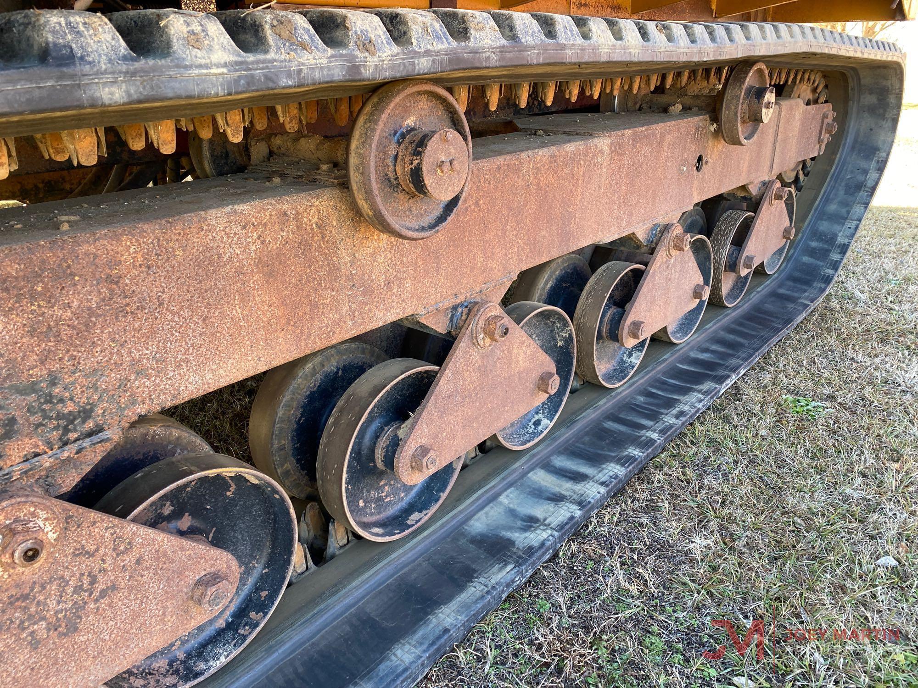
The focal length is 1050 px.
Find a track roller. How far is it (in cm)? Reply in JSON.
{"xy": [372, 454], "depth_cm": 148.1}
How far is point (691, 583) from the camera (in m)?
1.560
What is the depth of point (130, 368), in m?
1.088
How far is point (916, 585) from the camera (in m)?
1.563
